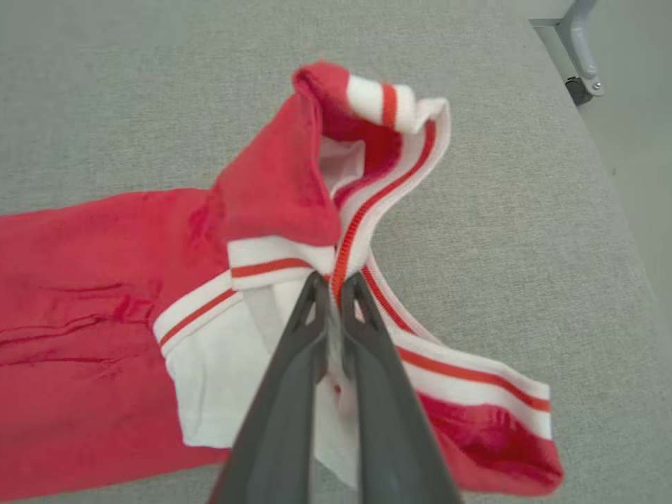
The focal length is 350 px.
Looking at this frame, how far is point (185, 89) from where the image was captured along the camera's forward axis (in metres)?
0.236

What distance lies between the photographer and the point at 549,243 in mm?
241

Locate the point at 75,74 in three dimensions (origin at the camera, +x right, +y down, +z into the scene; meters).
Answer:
(-0.184, -0.126, 0.230)

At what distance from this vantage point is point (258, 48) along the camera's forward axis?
259 millimetres

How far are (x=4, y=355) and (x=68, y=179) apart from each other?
10.6cm

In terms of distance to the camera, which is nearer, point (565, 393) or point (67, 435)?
point (67, 435)

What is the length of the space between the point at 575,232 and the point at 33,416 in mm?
342

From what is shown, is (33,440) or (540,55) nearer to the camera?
(33,440)

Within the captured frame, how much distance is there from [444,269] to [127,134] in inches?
8.80

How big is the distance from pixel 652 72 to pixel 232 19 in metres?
1.016

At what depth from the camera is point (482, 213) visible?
9.41 inches

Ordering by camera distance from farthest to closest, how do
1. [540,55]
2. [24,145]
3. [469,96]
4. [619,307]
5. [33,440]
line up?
[540,55] > [469,96] > [619,307] > [24,145] > [33,440]

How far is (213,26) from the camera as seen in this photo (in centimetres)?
26.4

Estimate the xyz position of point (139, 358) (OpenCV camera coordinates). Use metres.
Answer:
(-0.101, 0.055, 0.172)

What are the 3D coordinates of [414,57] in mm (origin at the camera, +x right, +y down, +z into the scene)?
(63, -158, 280)

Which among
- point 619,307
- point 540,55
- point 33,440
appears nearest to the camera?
point 33,440

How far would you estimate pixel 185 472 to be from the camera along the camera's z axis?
6.73 inches

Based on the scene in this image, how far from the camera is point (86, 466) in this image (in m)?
0.159

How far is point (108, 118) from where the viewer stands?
0.723 ft

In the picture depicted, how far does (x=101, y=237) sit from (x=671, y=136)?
3.437 ft

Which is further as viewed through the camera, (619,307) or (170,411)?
(619,307)

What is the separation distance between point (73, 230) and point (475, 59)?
323mm

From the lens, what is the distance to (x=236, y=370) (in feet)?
0.534
